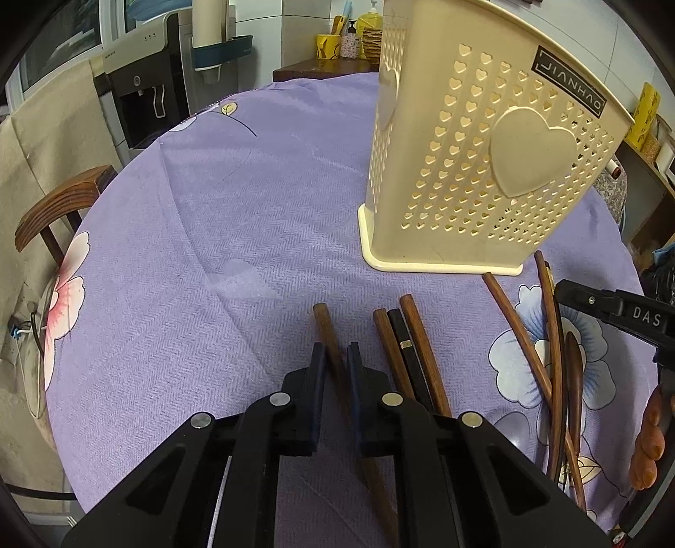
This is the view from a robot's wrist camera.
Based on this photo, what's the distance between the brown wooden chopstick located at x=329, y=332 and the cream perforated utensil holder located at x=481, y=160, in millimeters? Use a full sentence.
Measured point to point, the brown wooden chopstick located at x=329, y=332 and the cream perforated utensil holder located at x=481, y=160 are 113 mm apart.

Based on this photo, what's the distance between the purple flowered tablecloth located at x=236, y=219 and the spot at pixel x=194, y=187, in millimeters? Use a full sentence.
Measured point to point, the purple flowered tablecloth located at x=236, y=219 and the spot at pixel x=194, y=187 are 70 mm apart.

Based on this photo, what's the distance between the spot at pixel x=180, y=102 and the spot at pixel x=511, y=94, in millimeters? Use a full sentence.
Measured point to point, the spot at pixel x=180, y=102 and the spot at pixel x=511, y=94 are 727 mm apart.

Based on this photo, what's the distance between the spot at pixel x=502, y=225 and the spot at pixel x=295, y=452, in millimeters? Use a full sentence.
Measured point to point, the spot at pixel x=502, y=225 and the spot at pixel x=295, y=452 are 152 mm apart.

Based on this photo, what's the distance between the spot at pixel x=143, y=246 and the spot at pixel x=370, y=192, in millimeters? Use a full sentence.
Measured point to point, the spot at pixel x=143, y=246 and the spot at pixel x=370, y=192 are 175 mm apart.

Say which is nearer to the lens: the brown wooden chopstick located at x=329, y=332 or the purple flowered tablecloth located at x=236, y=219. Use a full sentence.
Looking at the brown wooden chopstick located at x=329, y=332 and the purple flowered tablecloth located at x=236, y=219, the camera sits closer to the brown wooden chopstick.

